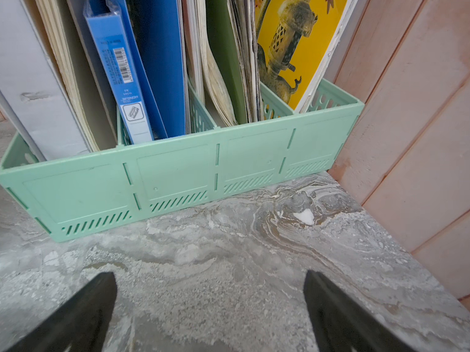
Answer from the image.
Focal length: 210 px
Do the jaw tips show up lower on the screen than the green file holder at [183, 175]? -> Yes.
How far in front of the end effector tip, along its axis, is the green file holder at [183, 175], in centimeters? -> 11 cm in the pointing direction.
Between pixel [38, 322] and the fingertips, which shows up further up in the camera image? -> The fingertips are further up in the camera image.
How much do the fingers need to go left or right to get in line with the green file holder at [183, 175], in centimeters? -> It comes to 3 cm to the left.
